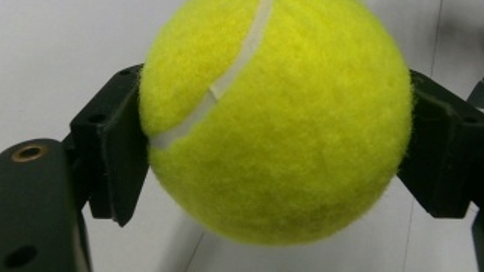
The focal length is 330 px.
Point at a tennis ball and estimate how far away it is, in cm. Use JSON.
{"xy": [276, 105], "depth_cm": 6.1}
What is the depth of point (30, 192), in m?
0.06
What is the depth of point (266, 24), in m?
0.06
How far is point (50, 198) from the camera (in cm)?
5.8
